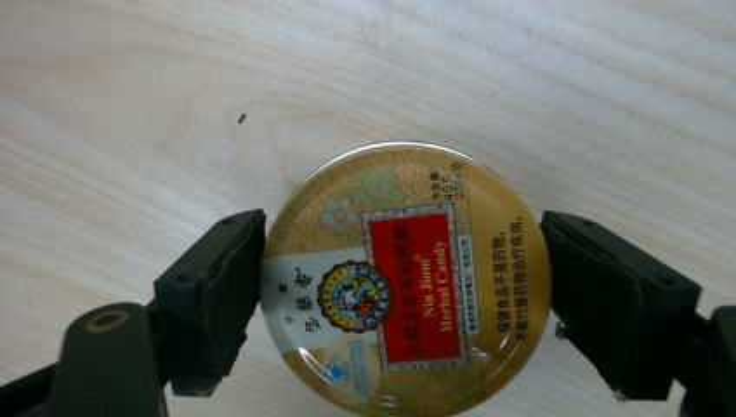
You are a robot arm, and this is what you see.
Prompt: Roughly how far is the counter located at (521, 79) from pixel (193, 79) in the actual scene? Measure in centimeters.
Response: 9.1

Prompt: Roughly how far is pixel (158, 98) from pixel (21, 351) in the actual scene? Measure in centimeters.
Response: 9.9

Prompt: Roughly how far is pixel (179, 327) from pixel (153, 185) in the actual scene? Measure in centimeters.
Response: 6.7

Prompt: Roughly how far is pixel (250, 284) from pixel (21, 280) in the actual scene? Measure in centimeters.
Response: 9.8

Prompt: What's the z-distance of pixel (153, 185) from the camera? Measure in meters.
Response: 0.113

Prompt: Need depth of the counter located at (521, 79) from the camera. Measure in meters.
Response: 0.101

